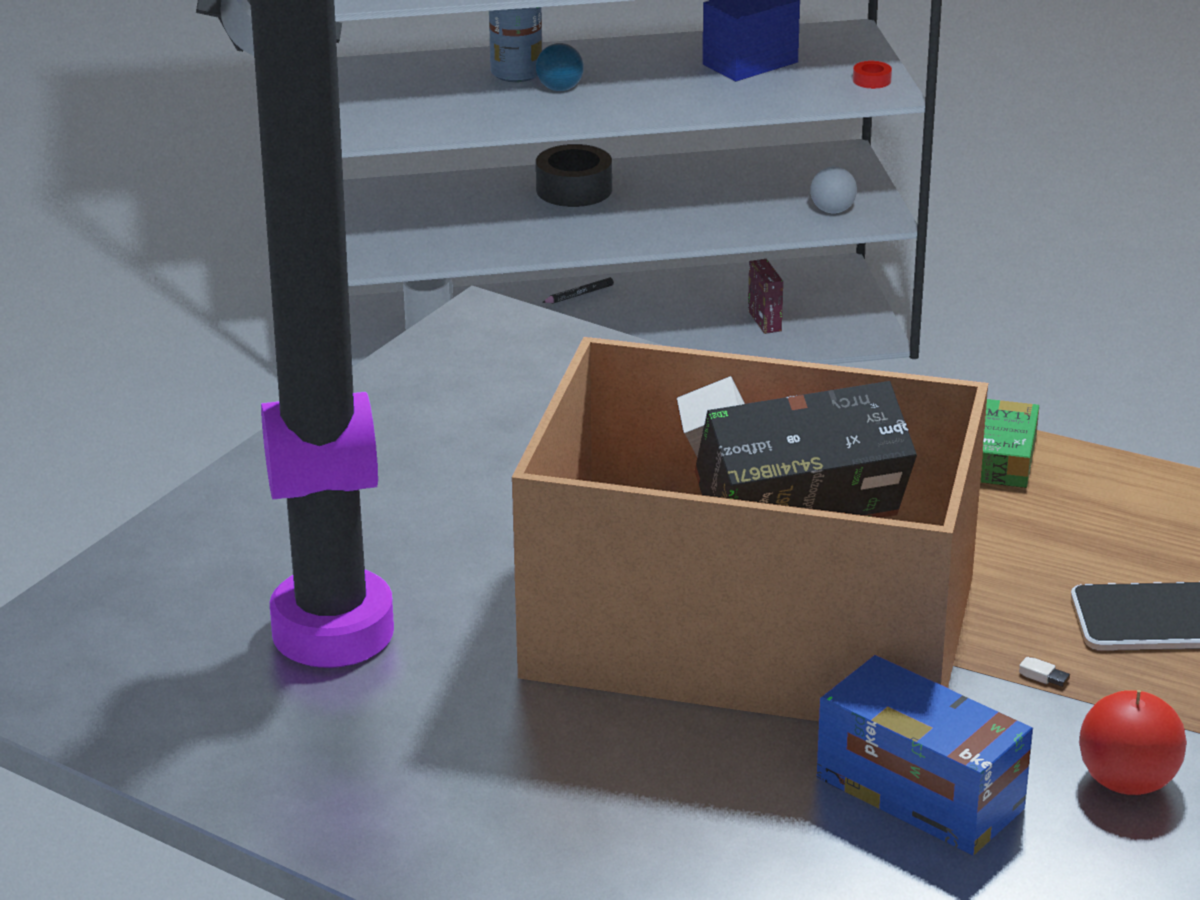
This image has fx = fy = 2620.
depth at the USB stick at (x=1043, y=672) = 1.85 meters
estimated depth of the box at (x=924, y=753) = 1.69 meters
further back: the spot at (x=147, y=880) or the spot at (x=205, y=254) = the spot at (x=205, y=254)
depth reading for the spot at (x=1111, y=769) = 1.72 meters
Euclidean distance the spot at (x=205, y=254) to the box at (x=924, y=753) = 2.62 meters
